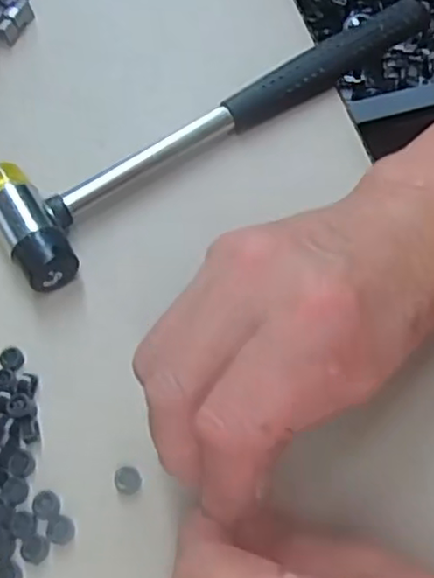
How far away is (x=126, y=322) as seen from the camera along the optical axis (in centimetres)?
29.1

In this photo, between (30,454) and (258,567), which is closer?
(258,567)

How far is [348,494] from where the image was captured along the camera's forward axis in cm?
25.8

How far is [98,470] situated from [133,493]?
16 mm

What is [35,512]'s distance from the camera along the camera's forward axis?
0.830 ft

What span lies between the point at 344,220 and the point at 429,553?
4.80 inches

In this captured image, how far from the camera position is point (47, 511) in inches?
9.98

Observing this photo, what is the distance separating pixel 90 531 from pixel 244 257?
4.76 inches

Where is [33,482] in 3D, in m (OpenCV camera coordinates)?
(-0.067, 0.069, 0.260)

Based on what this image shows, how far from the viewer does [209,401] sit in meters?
0.190

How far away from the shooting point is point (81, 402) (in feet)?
0.893

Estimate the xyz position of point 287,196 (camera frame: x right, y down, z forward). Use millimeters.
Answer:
(35, -46, 322)

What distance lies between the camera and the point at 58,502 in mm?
255

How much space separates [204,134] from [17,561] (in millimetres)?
191

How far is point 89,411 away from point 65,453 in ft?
0.057

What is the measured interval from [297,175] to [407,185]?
8.9 cm

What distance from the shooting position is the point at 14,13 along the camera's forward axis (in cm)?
36.6

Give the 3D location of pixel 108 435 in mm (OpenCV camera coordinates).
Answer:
(-41, 54, 266)

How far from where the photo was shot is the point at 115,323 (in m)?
0.290
